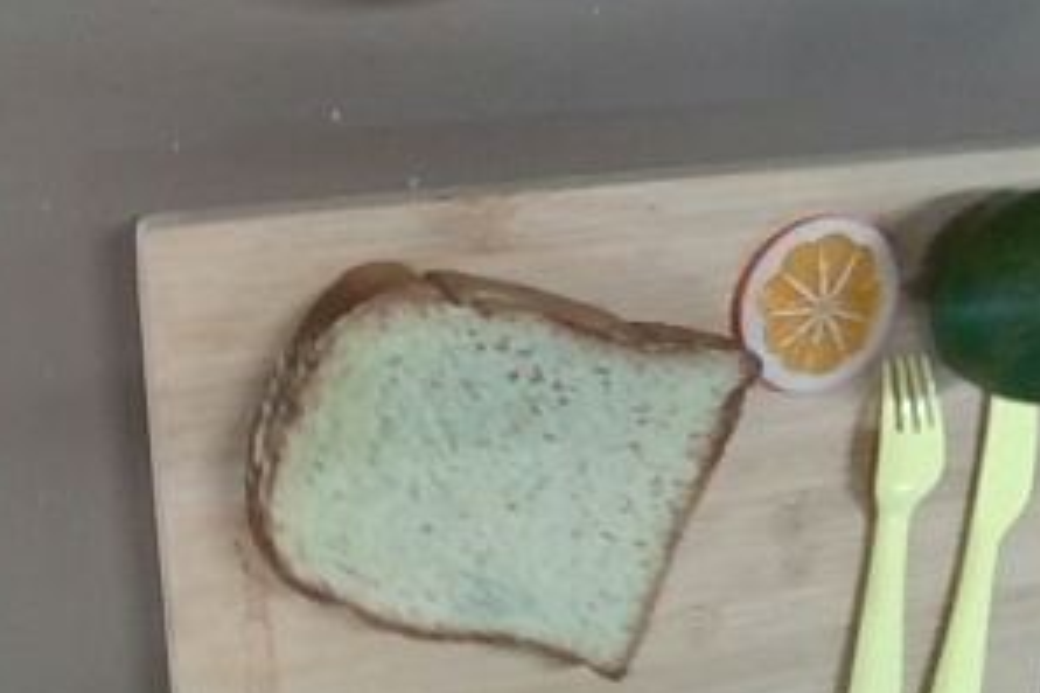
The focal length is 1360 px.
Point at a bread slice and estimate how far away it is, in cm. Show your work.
Pixel: (481, 460)
Endpoints: (445, 637), (532, 287)
Size in pixels = √((532 - 445)² + (637 - 287)²) = 361 px
Physical size ≈ 11.2 cm
Depth = focal length · physical size / size in pixels = 1360 · 11.2 / 361 = 42.2 cm
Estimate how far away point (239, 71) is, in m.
0.375
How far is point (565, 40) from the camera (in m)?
0.398
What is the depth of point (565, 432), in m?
0.404
